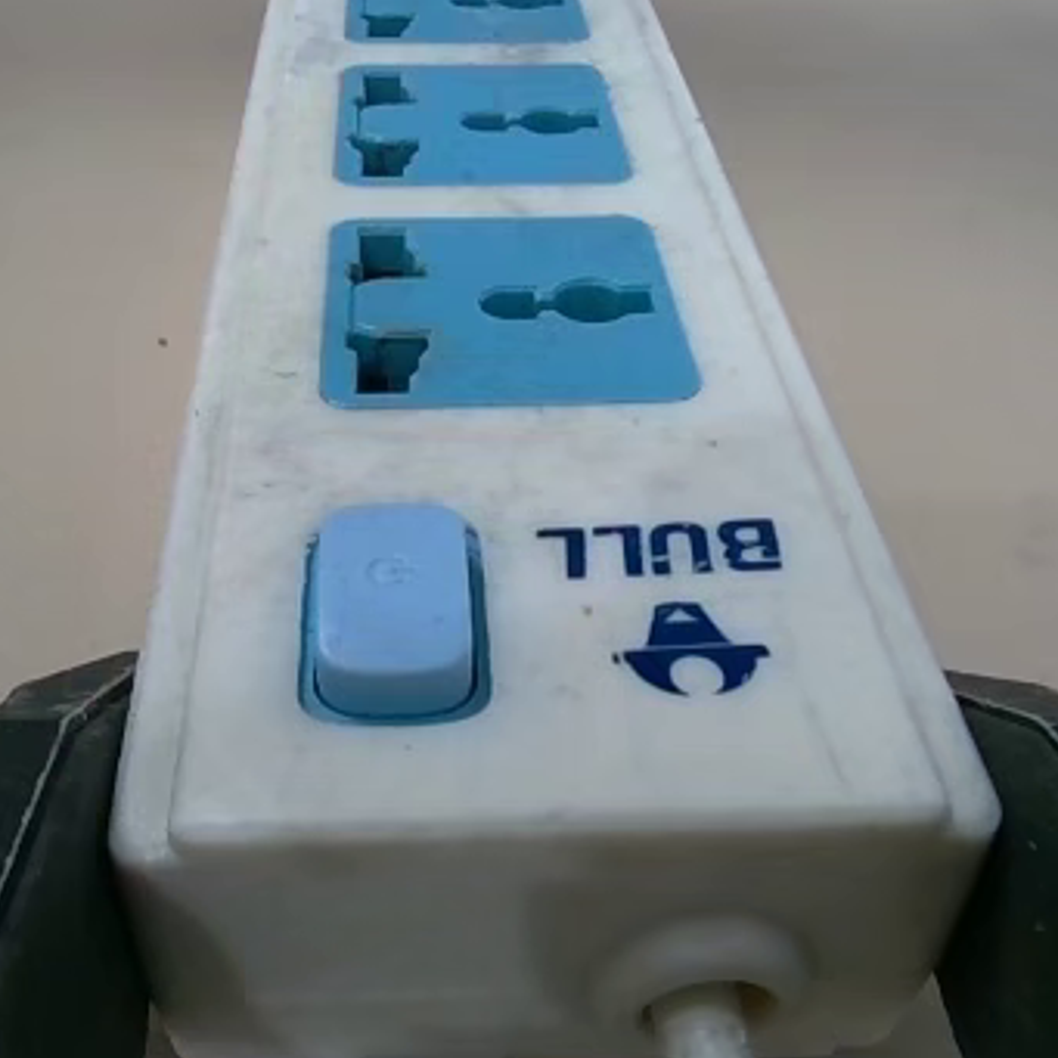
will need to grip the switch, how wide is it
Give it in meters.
0.010 metres
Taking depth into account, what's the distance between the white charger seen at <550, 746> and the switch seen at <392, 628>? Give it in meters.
0.012 metres
